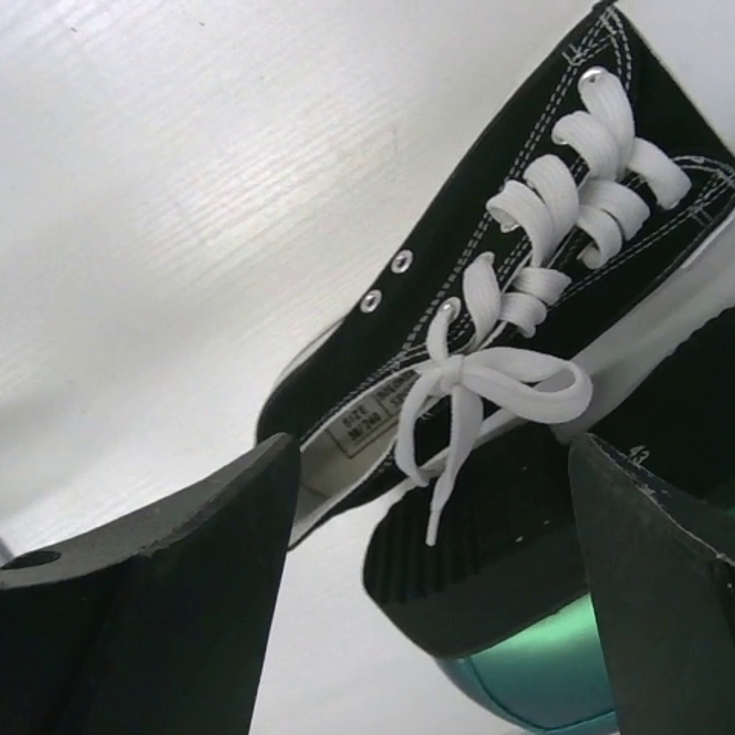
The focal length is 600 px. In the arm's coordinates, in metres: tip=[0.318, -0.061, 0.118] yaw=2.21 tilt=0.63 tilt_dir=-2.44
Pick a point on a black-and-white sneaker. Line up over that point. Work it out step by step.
Black-and-white sneaker: at (636, 144)
Going straight down, the gripper lands at: (437, 417)
Gap right in the image ≈ 0.058 m
Gap up in the image ≈ 0.079 m
Image right, in the arm's axes = (cos(yaw), sin(yaw)) = (cos(2.21), sin(2.21)) = (-0.597, 0.803)
Image up, in the arm's axes = (-sin(yaw), cos(yaw)) = (-0.803, -0.597)
Move = gap right × image right + gap up × image up = 0.058 × (-0.597, 0.803) + 0.079 × (-0.803, -0.597) = (-0.098, -0.001) m
Target = tip + move = (0.318, -0.061) + (-0.098, -0.001) = (0.220, -0.062) m
Distance to move = √((-0.098)² + (-0.001)²) = 0.098 m
Lined up already (within 0.02 m)? 0.098 ≥ 0.02, so no
